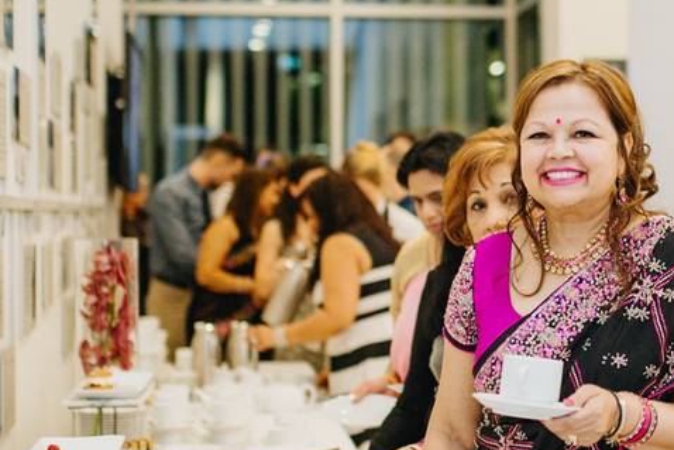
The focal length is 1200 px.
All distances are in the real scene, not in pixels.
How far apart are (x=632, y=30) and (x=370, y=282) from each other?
133 inches

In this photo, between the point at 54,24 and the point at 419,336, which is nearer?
the point at 419,336

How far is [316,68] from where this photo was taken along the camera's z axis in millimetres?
9988

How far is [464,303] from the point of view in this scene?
200 centimetres

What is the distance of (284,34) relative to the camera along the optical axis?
32.7ft

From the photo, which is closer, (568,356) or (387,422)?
(568,356)

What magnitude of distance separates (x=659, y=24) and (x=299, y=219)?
92.0 inches

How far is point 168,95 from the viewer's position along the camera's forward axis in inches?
385

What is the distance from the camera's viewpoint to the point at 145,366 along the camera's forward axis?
15.6 feet

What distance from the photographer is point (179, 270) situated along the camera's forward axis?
758 centimetres

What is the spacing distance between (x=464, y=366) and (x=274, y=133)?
8.01 meters

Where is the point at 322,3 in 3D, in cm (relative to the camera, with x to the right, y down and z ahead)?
(-12, -183, 999)

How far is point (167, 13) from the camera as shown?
978cm

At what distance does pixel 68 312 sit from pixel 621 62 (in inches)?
230

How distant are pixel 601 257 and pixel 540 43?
7.75 meters

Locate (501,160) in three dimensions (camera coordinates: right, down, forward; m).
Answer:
(0.35, -0.14, 2.55)

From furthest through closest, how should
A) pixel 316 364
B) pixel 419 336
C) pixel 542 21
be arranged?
1. pixel 542 21
2. pixel 316 364
3. pixel 419 336

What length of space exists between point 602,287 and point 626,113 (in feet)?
0.88

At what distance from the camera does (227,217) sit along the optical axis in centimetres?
669

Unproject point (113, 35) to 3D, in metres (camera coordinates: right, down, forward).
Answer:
(-1.39, -1.17, 7.48)

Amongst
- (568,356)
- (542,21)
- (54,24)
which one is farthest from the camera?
(542,21)

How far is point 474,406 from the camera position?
2.01 meters

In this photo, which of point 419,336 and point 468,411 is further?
point 419,336
